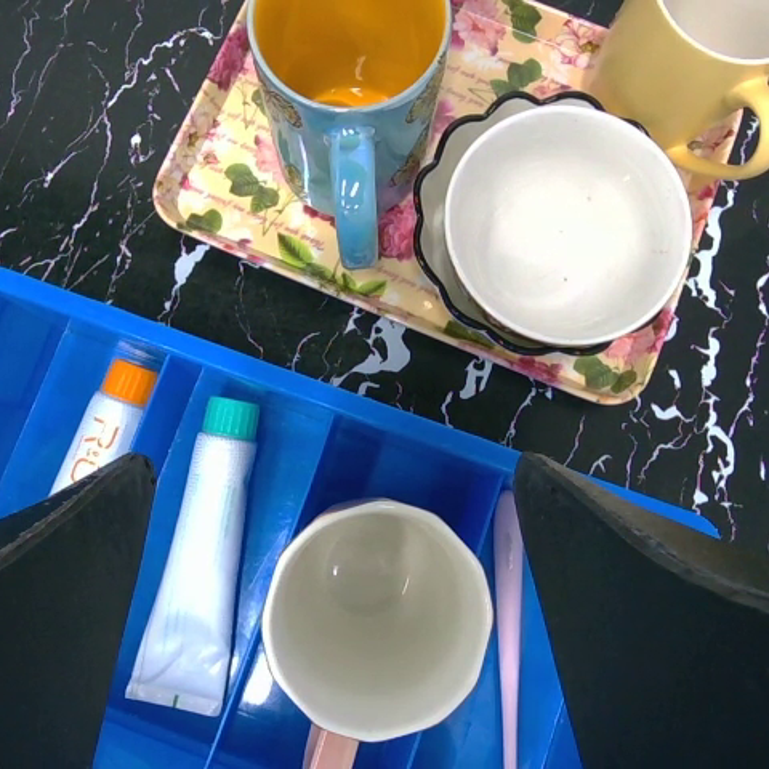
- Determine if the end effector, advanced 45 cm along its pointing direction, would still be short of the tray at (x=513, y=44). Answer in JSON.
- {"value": false}
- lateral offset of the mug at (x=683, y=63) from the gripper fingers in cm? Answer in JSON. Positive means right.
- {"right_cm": 15.6}
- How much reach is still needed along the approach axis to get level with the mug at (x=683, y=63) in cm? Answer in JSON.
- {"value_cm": 21.2}
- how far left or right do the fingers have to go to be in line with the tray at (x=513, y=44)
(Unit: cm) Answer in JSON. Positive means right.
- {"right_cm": 10.7}
